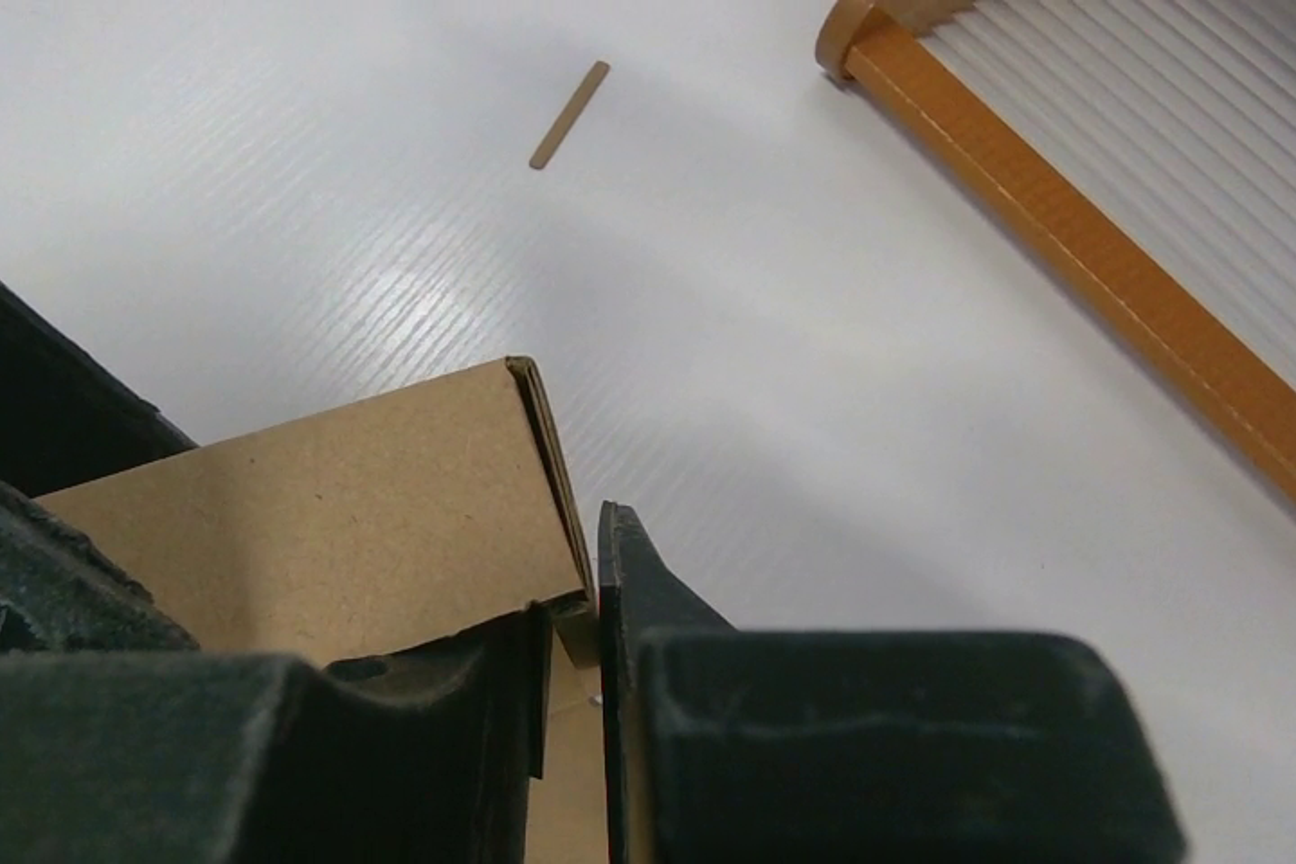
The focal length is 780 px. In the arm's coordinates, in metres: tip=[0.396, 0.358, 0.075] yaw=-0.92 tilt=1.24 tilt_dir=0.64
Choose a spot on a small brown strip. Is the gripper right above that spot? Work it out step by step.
Small brown strip: at (569, 116)
Where the gripper would land: (581, 584)
Gap right in the picture ≈ -0.007 m
Gap up in the picture ≈ 0.154 m
Picture right, in the arm's axes = (cos(yaw), sin(yaw)) = (cos(-0.92), sin(-0.92)) = (0.606, -0.796)
Picture up, in the arm's axes = (-sin(yaw), cos(yaw)) = (0.796, 0.606)
Move = gap right × picture right + gap up × picture up = -0.007 × (0.606, -0.796) + 0.154 × (0.796, 0.606) = (0.118, 0.099) m
Target = tip + move = (0.396, 0.358) + (0.118, 0.099) = (0.514, 0.457) m
Distance to move = √(0.118² + 0.099²) = 0.154 m
Lined up (within 0.02 m)? 0.154 ≥ 0.02, so no
